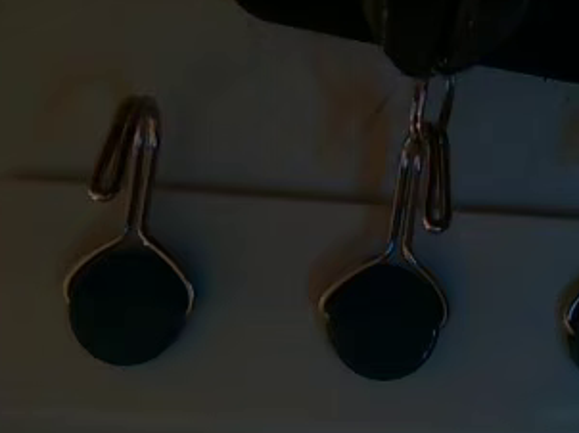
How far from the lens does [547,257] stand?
129mm

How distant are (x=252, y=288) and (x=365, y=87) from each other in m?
0.039

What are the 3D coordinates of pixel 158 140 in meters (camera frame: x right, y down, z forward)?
(-0.022, -0.013, 0.128)

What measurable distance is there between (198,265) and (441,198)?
43 millimetres

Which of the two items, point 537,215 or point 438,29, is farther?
point 537,215

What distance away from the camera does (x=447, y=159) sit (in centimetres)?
12.8

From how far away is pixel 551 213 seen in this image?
12.8 centimetres

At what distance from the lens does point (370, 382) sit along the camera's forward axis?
13.4cm

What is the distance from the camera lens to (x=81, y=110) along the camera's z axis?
0.128m

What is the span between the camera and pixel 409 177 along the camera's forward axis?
0.128 m

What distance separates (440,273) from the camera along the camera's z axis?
130 millimetres

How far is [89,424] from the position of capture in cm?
13.8

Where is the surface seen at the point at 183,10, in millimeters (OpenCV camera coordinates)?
(-18, -34, 126)

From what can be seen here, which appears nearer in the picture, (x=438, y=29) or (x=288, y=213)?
(x=438, y=29)

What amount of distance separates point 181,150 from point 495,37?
0.194 feet

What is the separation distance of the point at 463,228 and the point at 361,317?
2.3cm

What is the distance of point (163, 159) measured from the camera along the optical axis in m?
0.129

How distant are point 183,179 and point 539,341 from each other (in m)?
0.068

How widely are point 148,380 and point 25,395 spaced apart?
0.021 meters

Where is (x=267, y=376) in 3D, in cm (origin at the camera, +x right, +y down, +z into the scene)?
(-0.3, 2.7, 13.5)
